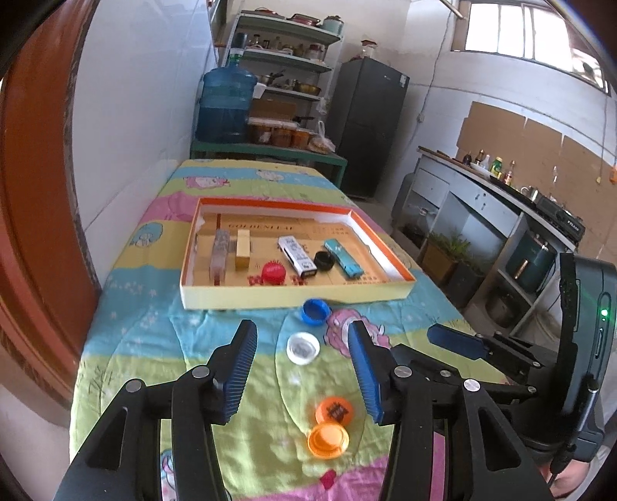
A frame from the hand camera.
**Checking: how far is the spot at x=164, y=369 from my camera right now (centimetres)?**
approximately 16.5 cm

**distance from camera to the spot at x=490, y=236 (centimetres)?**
approximately 119.0 cm

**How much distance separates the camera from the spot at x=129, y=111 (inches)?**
approximately 8.4 in

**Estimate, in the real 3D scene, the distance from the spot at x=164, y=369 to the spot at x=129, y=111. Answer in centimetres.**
approximately 33.4 cm

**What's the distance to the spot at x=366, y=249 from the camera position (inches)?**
approximately 16.3 in

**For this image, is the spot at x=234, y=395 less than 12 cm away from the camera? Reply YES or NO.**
YES

